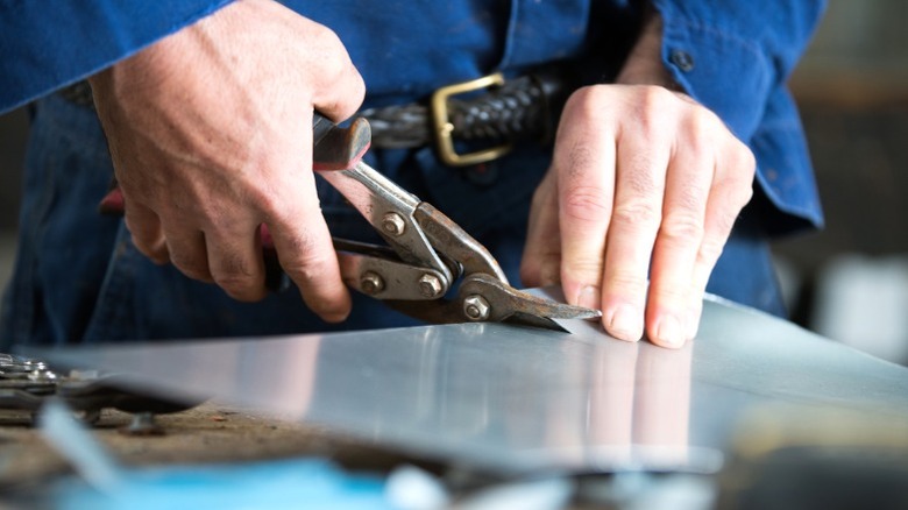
From this vantage point, how far off is the spot at pixel (536, 93), in millimeters? No need to be exact. Answer in JSON. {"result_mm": 949}
Is the tin snips at pixel (420, 246) more than 620 millimeters from where the picture was taken? Answer in JSON. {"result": true}
Is the leather belt at pixel (454, 117) more than 2100 millimeters from where the picture was taken? Answer in JSON. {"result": false}
